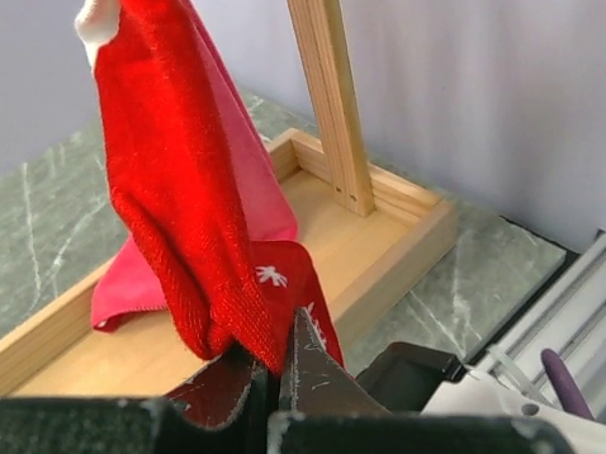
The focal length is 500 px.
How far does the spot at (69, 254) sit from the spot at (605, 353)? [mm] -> 581mm
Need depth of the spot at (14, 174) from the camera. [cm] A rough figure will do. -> 78cm
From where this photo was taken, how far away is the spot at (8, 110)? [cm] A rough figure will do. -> 76cm
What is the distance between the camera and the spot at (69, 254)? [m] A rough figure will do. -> 0.61m
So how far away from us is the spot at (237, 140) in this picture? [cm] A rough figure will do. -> 43cm
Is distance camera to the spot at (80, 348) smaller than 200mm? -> no
